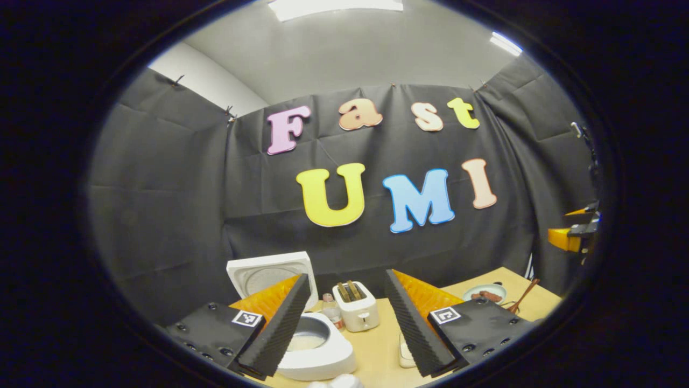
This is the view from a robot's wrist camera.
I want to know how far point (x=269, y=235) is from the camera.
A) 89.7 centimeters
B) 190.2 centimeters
A
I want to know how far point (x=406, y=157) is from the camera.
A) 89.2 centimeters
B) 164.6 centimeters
A
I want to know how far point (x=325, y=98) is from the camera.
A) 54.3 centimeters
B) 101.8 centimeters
B
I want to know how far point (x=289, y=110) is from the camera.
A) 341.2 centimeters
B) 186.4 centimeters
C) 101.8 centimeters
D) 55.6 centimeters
C
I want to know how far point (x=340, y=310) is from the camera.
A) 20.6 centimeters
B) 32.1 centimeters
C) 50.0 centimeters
C
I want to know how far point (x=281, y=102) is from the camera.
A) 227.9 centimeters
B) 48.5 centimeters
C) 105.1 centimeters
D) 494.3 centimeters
C
